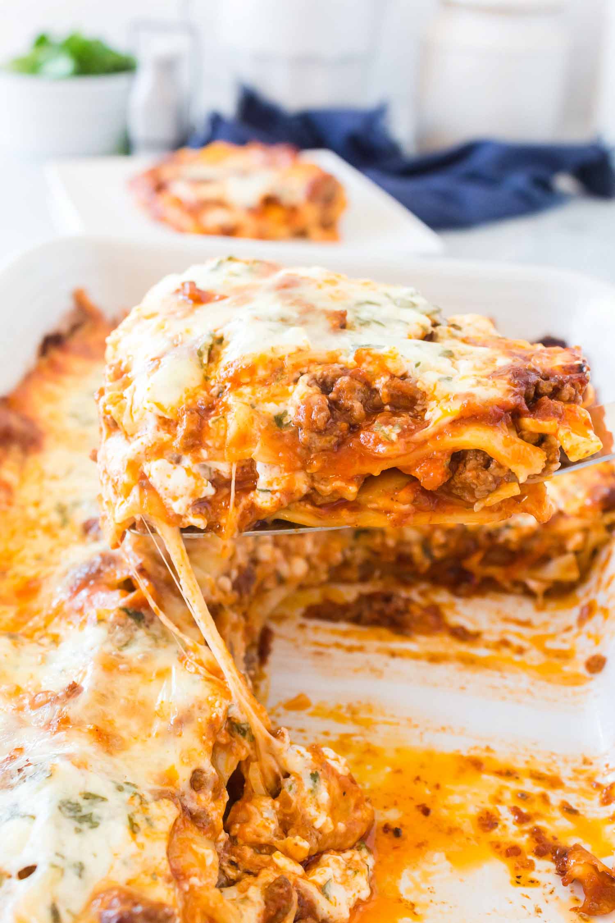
(1) what is distance between the lasagna slice on plate at column 242, row 193 and the white plate at column 118, row 209
(Unit: inches) No need to be exact. Reply in plain English.
Solution: From the lasagna slice on plate at column 242, row 193 to the white plate at column 118, row 209 it is 3 in.
(2) How far is the point at column 528, row 442 to the point at column 282, row 118? (Unit: inches) No need to be exact. Reply in plain English.
Solution: Going straight from the point at column 528, row 442 to the point at column 282, row 118 covers 21 in.
(3) Estimate how far the point at column 538, row 296 lies from the point at column 298, row 232 in the physical scene. (Unit: inches) No need to be exact. Reply in plain English.
Solution: The point at column 298, row 232 and the point at column 538, row 296 sit about 7 in from each other.
(4) Say which is more distant from the camera: the point at column 528, row 442 or the lasagna slice on plate at column 242, row 193. Reply in plain English.
Solution: Seen from the camera, of the point at column 528, row 442 and the lasagna slice on plate at column 242, row 193 the further one is the lasagna slice on plate at column 242, row 193.
(5) Verify: the point at column 298, row 232 has smaller depth from the camera than the point at column 282, row 118. Reply YES or NO.
Solution: YES
(6) How far is the white plate at column 118, row 209 from me, looking through this camera? (Unit: inches) No need to be exact. Reply in plain English.
Solution: The camera is separated from the white plate at column 118, row 209 by 31 in.
